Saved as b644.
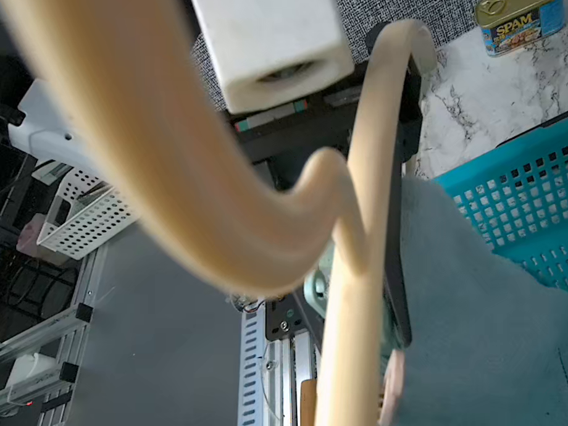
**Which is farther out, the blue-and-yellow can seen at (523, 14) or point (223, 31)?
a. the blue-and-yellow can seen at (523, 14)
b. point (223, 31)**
a.

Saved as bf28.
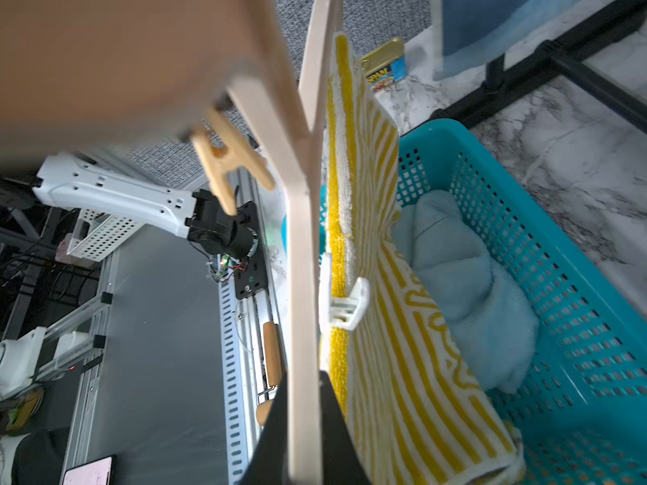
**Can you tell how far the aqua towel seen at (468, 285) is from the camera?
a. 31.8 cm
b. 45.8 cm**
a.

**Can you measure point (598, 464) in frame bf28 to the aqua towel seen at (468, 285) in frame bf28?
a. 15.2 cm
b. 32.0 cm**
a.

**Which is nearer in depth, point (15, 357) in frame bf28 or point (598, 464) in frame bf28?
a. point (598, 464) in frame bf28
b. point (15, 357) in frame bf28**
a.

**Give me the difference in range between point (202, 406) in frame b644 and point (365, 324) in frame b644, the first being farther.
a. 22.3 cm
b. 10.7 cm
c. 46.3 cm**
c.

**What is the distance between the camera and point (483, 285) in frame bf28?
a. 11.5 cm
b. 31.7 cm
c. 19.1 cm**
b.

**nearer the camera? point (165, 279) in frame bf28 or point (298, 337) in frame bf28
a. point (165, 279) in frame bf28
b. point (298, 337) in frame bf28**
b.

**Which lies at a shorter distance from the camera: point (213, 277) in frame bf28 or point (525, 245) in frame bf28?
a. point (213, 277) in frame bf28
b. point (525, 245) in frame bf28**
b.

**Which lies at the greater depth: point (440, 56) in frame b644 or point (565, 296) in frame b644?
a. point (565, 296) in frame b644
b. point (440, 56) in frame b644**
b.

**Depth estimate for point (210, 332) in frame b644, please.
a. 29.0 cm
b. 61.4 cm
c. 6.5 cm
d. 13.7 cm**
b.

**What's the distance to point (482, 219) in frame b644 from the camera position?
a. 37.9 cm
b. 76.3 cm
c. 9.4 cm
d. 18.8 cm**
a.

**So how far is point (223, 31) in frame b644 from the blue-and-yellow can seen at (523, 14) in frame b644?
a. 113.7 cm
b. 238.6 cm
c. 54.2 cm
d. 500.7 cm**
c.

